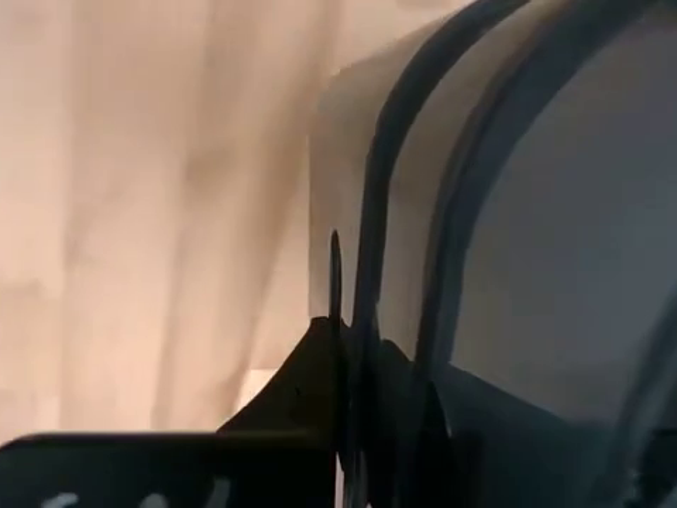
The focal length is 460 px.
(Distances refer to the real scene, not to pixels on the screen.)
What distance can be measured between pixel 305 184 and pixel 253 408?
0.16 m

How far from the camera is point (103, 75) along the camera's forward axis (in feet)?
0.56

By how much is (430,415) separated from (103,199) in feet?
0.58

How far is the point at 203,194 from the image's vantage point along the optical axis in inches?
8.05

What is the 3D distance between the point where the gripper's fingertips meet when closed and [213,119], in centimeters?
12.6

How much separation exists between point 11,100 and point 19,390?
0.14 m

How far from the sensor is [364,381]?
8.2cm

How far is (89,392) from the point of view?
228mm

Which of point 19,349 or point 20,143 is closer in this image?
point 20,143

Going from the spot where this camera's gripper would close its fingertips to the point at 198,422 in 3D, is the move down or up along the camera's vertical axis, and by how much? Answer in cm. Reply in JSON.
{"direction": "down", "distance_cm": 7.8}

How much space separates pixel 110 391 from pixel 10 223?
0.328 ft

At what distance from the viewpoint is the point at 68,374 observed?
0.719 ft

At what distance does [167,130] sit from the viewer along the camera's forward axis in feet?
0.62

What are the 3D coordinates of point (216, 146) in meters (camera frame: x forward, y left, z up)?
(0.197, 0.054, 0.047)

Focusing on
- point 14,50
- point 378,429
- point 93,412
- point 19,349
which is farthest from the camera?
point 93,412

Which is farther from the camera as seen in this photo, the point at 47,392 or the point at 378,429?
the point at 47,392

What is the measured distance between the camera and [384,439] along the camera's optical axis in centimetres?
7.2

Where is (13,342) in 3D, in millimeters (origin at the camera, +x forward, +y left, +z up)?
(204, 153, -42)

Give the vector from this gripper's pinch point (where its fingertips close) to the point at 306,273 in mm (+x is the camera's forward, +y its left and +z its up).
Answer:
(130, 19, 9)

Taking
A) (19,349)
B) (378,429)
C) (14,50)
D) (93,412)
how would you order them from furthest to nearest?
(93,412) → (19,349) → (14,50) → (378,429)

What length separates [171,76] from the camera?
0.592 ft

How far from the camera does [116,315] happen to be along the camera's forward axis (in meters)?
0.21

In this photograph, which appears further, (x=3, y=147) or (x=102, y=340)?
(x=102, y=340)

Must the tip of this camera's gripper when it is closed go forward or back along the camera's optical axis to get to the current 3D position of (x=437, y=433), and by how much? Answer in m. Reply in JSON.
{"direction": "back", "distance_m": 0.051}

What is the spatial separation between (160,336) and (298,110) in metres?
0.13

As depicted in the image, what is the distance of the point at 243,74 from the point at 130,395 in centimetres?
17.3

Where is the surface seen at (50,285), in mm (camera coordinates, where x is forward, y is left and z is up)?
(199, 131, -14)
